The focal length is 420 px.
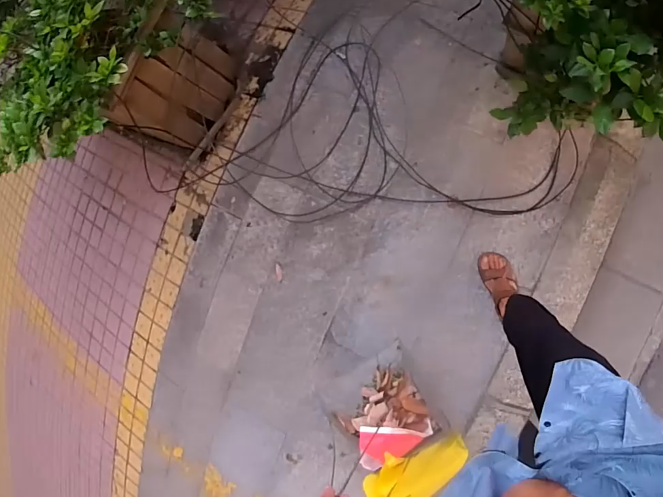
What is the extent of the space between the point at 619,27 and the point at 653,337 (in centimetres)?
127.0

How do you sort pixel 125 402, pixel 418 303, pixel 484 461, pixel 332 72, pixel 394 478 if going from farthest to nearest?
pixel 125 402 → pixel 332 72 → pixel 418 303 → pixel 394 478 → pixel 484 461

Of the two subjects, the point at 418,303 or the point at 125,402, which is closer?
the point at 418,303

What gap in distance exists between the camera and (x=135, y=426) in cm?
188.7

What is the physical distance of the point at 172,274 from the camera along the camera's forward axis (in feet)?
5.879

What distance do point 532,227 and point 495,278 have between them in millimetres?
223

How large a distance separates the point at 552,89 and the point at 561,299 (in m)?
0.819

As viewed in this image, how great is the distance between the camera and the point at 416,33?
1.463m

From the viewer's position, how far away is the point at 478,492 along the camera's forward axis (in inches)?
14.21

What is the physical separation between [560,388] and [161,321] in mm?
1686

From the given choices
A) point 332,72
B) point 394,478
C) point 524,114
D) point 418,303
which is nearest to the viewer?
point 524,114

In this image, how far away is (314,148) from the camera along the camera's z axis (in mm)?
1564

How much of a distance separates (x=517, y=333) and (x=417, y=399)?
449 mm

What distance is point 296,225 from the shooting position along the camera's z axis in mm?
1580

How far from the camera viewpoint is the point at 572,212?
126.2cm

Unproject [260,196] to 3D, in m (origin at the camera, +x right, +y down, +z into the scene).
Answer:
(-0.288, -0.204, 1.645)

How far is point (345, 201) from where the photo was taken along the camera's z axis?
1539 mm

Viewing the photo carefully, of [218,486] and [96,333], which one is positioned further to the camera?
[96,333]

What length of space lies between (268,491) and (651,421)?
161.3 cm

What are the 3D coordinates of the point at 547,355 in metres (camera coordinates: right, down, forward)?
(0.401, 0.206, 0.697)

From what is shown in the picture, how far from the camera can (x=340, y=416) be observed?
50.49 inches

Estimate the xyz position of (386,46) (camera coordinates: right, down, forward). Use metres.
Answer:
(0.186, -0.793, 1.502)

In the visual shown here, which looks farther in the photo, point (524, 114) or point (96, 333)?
point (96, 333)
